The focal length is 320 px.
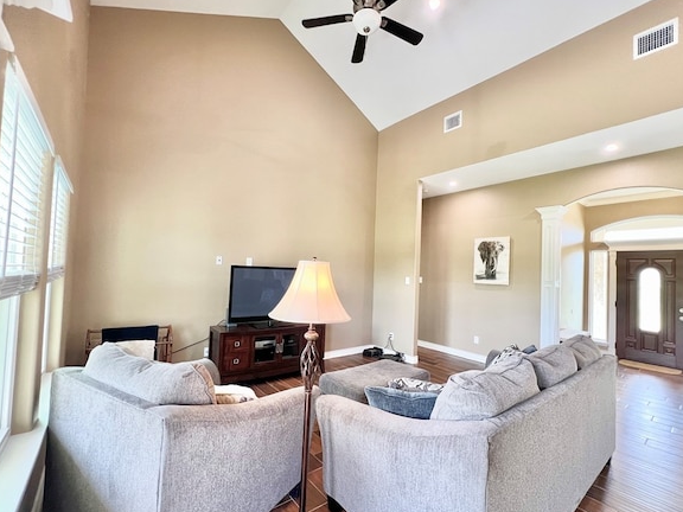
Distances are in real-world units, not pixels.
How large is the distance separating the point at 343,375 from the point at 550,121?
3.33 meters

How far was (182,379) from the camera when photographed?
4.24 feet

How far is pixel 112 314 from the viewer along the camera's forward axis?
10.8 feet

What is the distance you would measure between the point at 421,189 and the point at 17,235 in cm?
443

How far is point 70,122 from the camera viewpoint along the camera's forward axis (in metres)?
2.37

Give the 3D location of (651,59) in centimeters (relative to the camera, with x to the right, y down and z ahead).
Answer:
(268, -169, 274)

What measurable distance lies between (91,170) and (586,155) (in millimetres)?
5338

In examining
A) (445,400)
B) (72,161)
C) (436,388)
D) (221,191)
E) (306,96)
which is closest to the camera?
(445,400)

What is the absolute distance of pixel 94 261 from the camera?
3.24m

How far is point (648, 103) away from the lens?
2.75m

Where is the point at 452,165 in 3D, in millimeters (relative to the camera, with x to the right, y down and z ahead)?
(1492, -1216, 4265)

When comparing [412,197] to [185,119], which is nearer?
[185,119]

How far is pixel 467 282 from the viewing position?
16.9 feet

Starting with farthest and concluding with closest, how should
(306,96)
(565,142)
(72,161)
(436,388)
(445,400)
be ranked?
(306,96), (565,142), (72,161), (436,388), (445,400)

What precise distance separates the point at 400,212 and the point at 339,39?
247 cm

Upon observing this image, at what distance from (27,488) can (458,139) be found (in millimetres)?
4750

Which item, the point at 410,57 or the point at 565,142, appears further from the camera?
the point at 410,57

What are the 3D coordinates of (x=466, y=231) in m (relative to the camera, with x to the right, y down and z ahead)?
(2.08, -0.40, 5.24)

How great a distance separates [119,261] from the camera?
11.0ft

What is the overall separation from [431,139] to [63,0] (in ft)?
13.8

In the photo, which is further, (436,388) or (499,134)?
(499,134)

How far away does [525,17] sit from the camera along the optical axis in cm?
318

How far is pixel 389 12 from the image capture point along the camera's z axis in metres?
3.60
